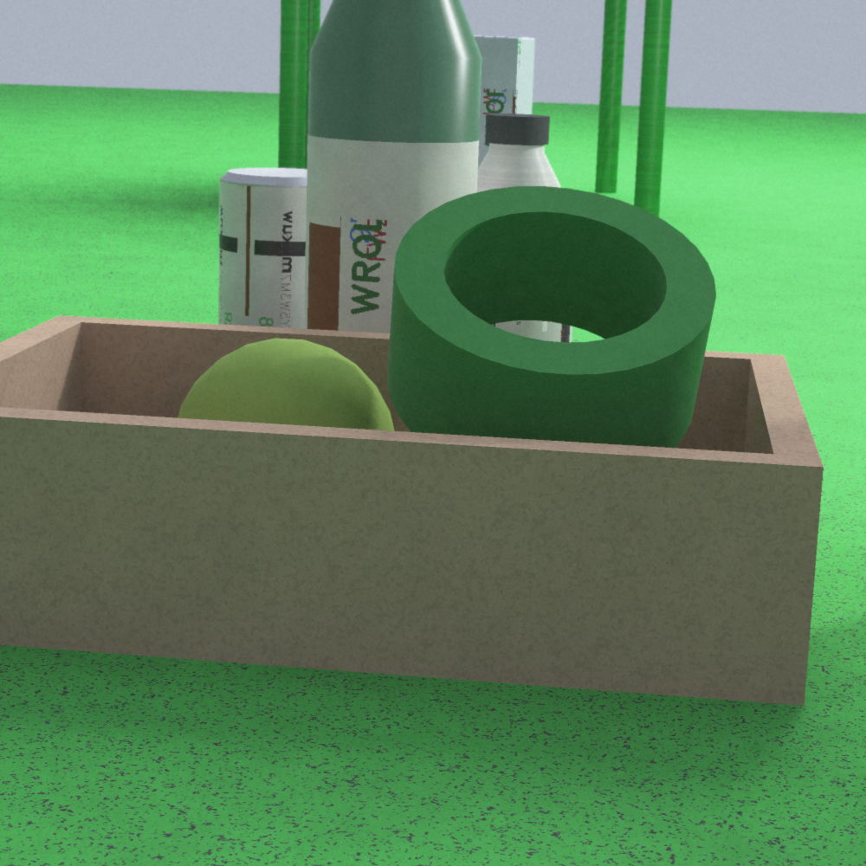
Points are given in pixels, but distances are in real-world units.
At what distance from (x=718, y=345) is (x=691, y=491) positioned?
0.684 metres

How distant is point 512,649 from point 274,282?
1.345 feet

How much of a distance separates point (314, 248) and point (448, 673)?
29.2 cm

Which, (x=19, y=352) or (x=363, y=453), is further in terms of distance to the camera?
(x=19, y=352)

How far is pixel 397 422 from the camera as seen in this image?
0.762 metres

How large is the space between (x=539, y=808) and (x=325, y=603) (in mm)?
122

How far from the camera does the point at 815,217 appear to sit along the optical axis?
7.011 ft

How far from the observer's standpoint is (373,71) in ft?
2.595

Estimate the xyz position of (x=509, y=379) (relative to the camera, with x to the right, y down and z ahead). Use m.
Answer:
(0.024, -0.017, 0.598)

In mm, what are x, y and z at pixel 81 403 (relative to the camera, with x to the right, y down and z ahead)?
(-146, -12, 777)

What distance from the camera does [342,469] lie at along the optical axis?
22.64 inches

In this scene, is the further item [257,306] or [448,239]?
[257,306]

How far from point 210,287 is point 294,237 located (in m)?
0.476

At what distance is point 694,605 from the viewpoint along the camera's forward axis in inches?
22.44

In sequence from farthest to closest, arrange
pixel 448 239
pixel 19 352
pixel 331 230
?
pixel 331 230
pixel 19 352
pixel 448 239

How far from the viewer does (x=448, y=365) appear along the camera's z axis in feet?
1.995

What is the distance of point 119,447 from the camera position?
22.93 inches

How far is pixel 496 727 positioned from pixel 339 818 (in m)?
0.080

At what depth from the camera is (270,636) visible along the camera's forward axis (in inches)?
23.20

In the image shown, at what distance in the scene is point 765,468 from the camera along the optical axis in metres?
0.559

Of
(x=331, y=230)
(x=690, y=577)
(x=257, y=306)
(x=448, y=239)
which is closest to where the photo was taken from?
(x=690, y=577)

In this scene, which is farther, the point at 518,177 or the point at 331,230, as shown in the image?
the point at 518,177

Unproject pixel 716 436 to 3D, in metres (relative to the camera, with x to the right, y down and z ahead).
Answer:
(0.113, 0.001, 0.747)
